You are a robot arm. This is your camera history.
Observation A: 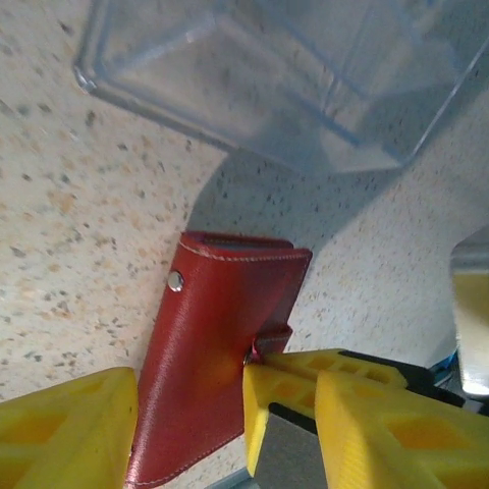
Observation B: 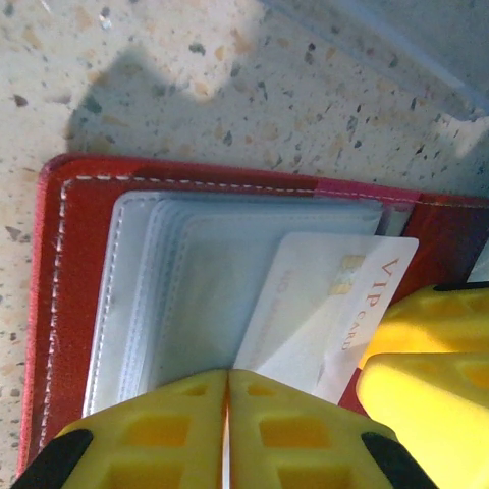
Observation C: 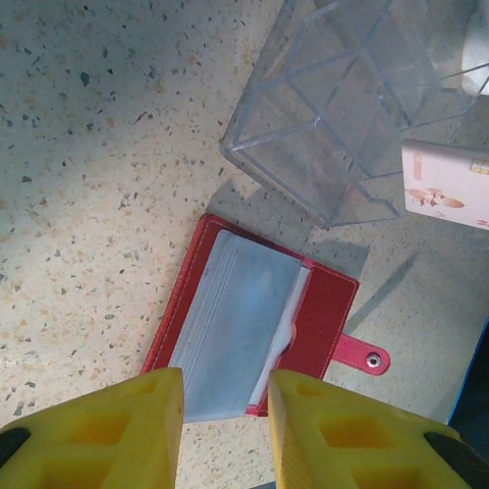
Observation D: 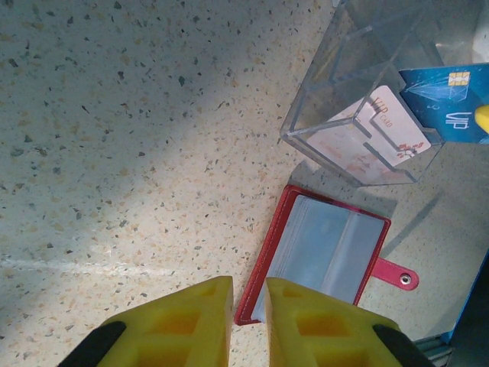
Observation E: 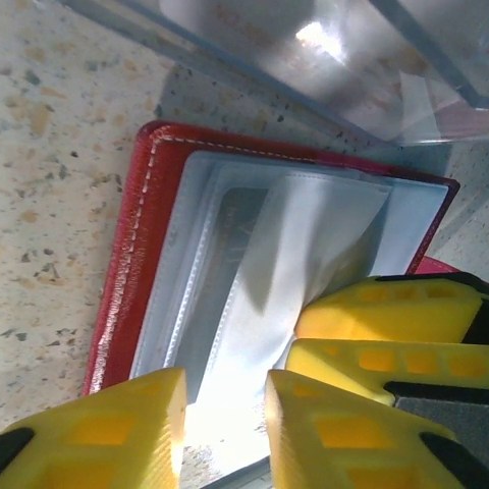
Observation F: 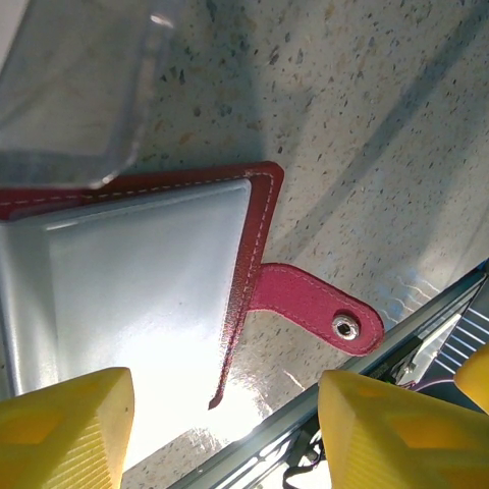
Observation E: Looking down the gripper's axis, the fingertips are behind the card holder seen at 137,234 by 1.3 centimetres.
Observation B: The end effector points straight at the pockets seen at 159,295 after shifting 1.2 centimetres to the left and 3.2 centimetres up.
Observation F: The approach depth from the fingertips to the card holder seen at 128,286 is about 0.9 centimetres.
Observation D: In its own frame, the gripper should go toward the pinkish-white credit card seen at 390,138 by 9.0 centimetres to the right and 1.2 centimetres up.
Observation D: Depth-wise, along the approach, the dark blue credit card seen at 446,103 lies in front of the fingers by 10.6 centimetres.
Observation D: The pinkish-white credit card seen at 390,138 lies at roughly 18.9 centimetres from the camera.
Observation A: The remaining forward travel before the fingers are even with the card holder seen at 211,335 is 5.0 centimetres.
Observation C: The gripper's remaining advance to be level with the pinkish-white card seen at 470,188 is 8.2 centimetres.
